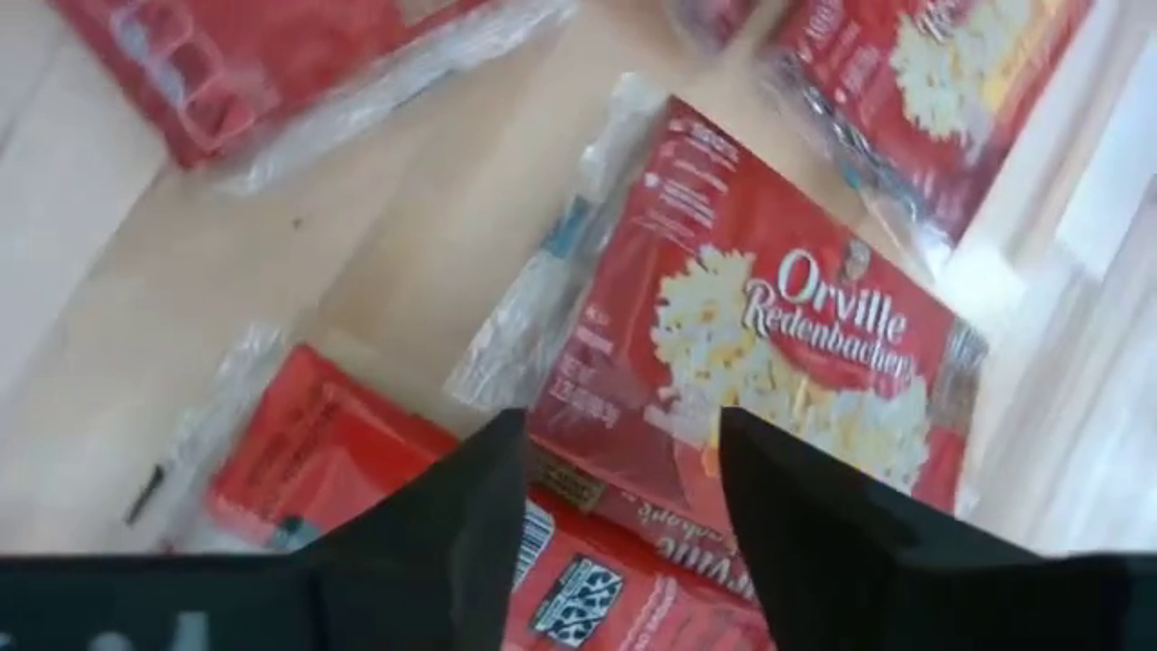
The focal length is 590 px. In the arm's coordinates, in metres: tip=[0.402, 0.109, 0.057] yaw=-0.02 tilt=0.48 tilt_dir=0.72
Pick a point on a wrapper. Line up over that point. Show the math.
Wrapper: pixel (263, 78)
Spot straight below the gripper: (561, 396)
Error right in the image: about -0.066 m
Error up in the image: about 0.073 m
Image right, in the arm's axes = (cos(yaw), sin(yaw)) = (cos(-0.02), sin(-0.02)) = (1.000, -0.020)
Image up, in the arm's axes = (-sin(yaw), cos(yaw)) = (0.020, 1.000)
Move = error right * image right + error up * image up = -0.066 * (1.000, -0.020) + 0.073 * (0.020, 1.000) = (-0.065, 0.074) m
Target = tip + move = (0.402, 0.109) + (-0.065, 0.074) = (0.337, 0.183) m
Length of the move = sqrt((-0.065)^2 + 0.074^2) = 0.098 m
Already lined up (within 0.02 m)? 0.098 >= 0.02, so no
